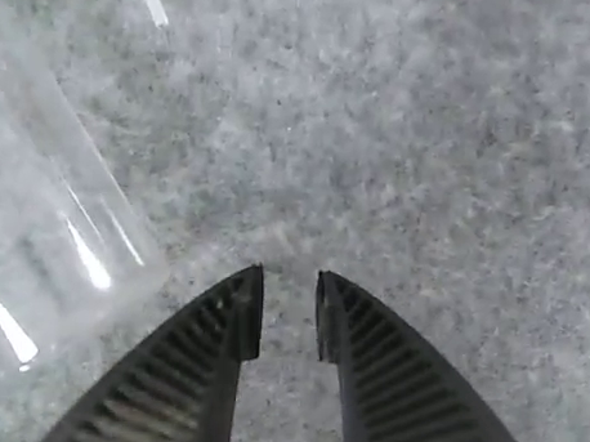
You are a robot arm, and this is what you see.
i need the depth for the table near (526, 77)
It's 14.1 cm away.
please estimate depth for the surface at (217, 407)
The camera is 9.5 cm from the surface at (217, 407).
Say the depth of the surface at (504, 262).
Roughly 14.8 cm.
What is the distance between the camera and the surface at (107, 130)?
The camera is 13.9 cm from the surface at (107, 130).
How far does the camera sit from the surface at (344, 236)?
It's 14.5 cm away.
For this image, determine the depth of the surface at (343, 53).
The depth is 13.8 cm.
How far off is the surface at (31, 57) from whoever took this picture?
The surface at (31, 57) sits about 13.6 cm away.
